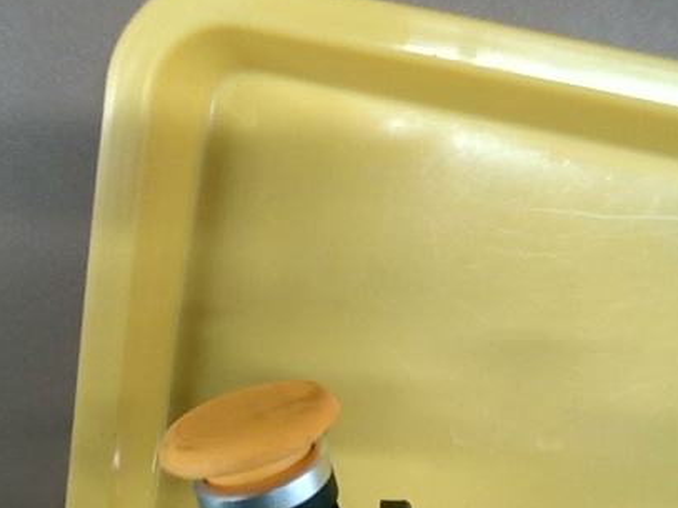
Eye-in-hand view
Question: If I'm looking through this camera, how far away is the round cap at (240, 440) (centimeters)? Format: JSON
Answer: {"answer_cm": 12.7}

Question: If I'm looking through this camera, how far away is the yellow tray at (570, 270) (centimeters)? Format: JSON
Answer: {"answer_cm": 22.1}

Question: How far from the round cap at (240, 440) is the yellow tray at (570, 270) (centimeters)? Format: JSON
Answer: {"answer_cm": 14.1}

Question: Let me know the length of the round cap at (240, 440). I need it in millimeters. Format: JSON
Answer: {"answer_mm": 37}

